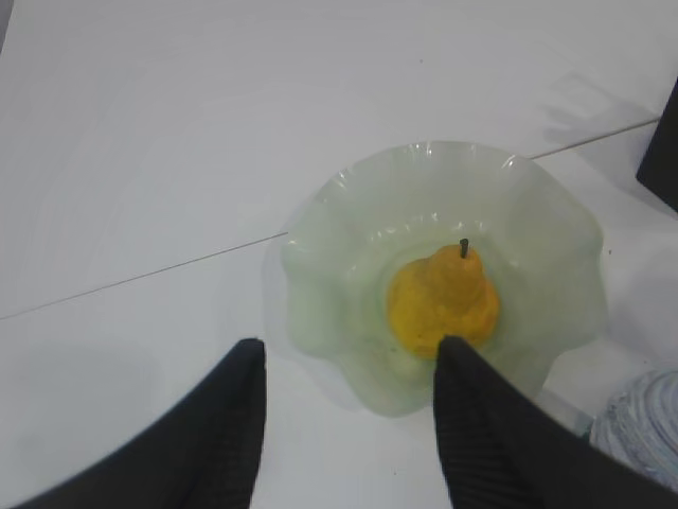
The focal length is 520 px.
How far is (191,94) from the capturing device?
613mm

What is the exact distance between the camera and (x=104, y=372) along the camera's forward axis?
1.378 feet

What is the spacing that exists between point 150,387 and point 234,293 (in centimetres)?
9.6

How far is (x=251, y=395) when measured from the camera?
0.338 feet

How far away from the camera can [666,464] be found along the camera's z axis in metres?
0.198

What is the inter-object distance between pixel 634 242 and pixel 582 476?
38.9 centimetres

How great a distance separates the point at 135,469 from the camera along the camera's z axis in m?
0.070

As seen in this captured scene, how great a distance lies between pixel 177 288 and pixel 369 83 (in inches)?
11.66

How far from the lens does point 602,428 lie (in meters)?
0.236

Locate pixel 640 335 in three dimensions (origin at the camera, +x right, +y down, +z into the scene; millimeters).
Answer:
(207, 67, 361)

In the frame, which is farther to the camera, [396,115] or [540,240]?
[396,115]

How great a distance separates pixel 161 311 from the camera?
44.4cm

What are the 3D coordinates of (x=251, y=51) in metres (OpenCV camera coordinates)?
(-0.107, -0.228, 0.640)

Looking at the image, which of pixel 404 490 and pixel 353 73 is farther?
pixel 353 73

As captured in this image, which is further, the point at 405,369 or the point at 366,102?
the point at 366,102

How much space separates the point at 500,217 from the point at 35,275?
0.423 metres

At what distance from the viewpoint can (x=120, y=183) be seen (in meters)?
0.546
